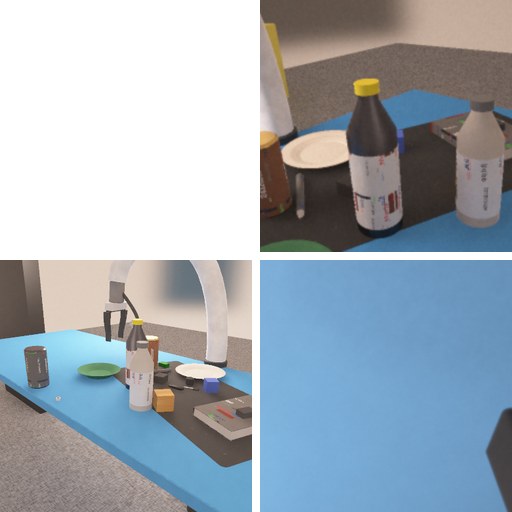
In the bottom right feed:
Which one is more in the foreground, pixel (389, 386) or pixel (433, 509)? pixel (389, 386)
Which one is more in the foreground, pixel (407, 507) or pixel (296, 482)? pixel (296, 482)
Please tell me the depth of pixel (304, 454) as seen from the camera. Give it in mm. approx. 249 mm
